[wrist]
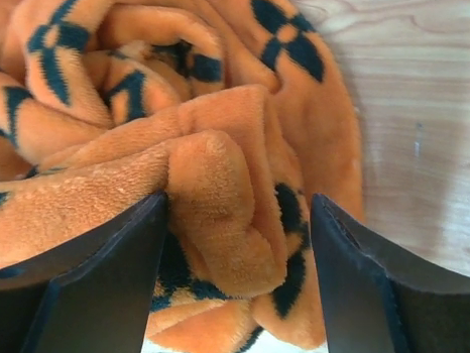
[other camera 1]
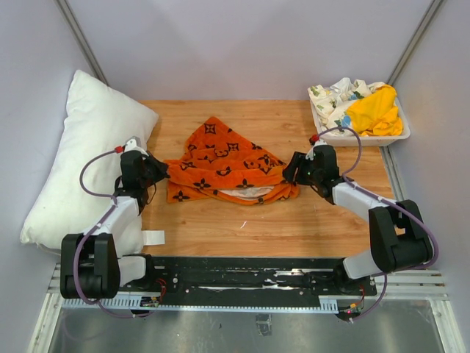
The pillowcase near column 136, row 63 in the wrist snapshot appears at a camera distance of 0.171 m.
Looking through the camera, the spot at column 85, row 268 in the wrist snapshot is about 0.082 m away.
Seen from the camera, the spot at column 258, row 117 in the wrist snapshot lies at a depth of 0.146 m.
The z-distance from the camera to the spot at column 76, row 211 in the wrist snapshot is 0.139 m.
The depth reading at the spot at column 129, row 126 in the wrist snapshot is 0.155 m.
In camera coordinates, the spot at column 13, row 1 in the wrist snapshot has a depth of 0.252 m.
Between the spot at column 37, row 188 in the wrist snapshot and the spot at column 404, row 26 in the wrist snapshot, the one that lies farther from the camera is the spot at column 404, row 26 in the wrist snapshot.
